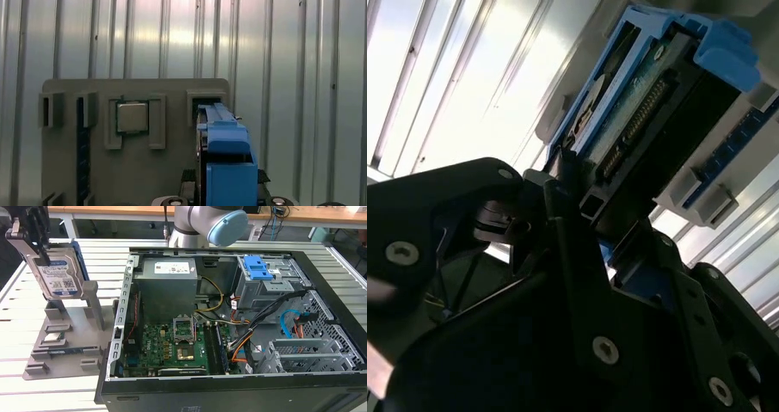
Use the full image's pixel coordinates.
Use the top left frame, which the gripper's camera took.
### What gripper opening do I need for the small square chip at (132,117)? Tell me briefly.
roughly 32 mm

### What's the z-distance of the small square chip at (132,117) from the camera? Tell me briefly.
Looks like 314 mm.

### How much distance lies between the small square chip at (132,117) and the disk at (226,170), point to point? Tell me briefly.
Best guess: 212 mm.

